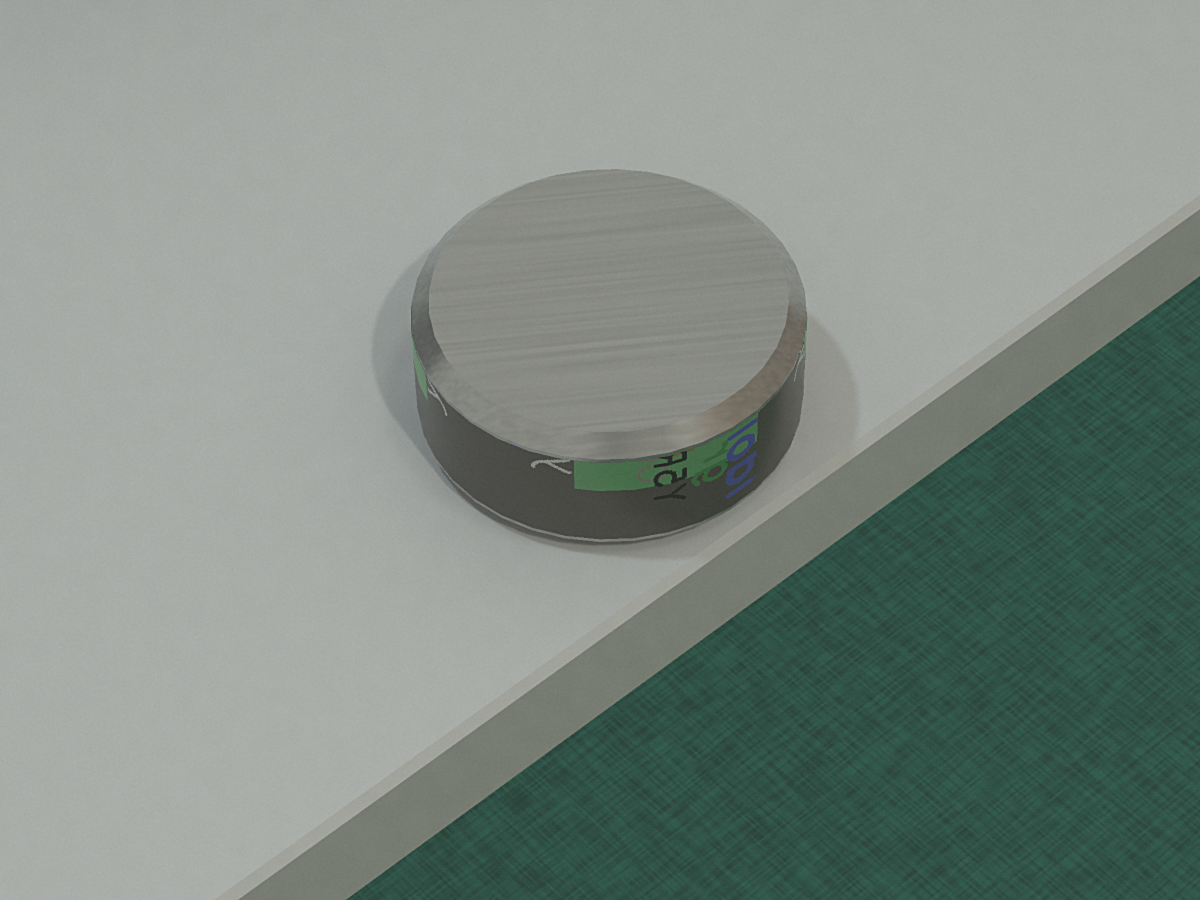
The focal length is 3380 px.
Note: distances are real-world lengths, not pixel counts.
**Question:** What distance separates the spot at pixel (622,405) from the spot at pixel (601,150)? Tell me briefly.
**Answer:** Straight line: 117 mm.

**Question:** If you measured straight from the spot at pixel (506,243) to the can located at (609,354) with a ruler, what would you get? Tell me briefly.
**Answer:** My estimate is 40 mm.

**Question:** Please estimate how far the spot at pixel (603,352) lies from the spot at pixel (417,331). Tell me briefly.
**Answer:** approx 41 mm

**Question:** What's the camera's distance to the can located at (609,354)? Tell me briefly.
**Answer:** Its depth is about 710 mm.

**Question:** The spot at pixel (68,78) and the spot at pixel (595,198): distance? Tell me briefly.
**Answer:** It comes to 154 mm.

**Question:** The spot at pixel (68,78) — depth? Tell me briefly.
**Answer:** The spot at pixel (68,78) sits about 818 mm away.

**Question:** How far does the camera sit from the spot at pixel (601,150)? Tell me briefly.
**Answer:** Approximately 800 mm.

